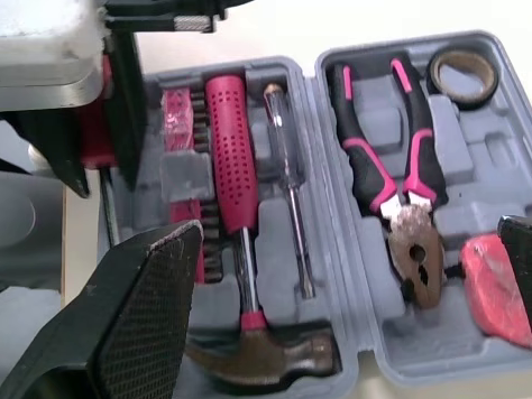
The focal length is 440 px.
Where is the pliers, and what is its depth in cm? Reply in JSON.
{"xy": [415, 244], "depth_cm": 22.2}
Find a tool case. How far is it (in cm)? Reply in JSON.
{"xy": [507, 166], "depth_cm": 24.4}
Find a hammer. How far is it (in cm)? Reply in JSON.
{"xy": [263, 362], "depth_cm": 20.1}
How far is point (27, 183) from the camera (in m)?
0.352
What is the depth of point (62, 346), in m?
0.057
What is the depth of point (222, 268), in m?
0.225
